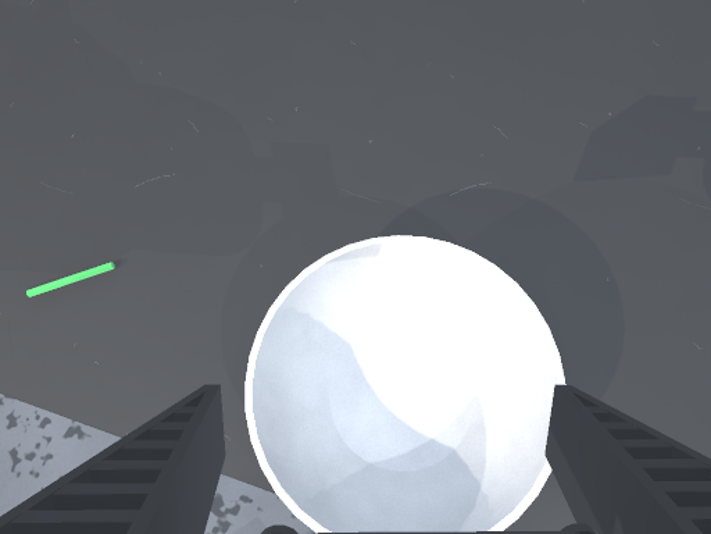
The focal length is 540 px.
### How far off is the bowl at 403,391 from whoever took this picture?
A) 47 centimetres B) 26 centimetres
B)

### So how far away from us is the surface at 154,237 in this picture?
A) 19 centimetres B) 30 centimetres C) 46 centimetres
B)

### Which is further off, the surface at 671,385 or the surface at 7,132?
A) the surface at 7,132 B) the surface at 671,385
A)

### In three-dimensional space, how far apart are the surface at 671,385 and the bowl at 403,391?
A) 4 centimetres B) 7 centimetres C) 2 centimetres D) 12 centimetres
D)

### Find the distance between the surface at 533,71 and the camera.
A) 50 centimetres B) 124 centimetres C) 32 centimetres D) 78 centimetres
C)

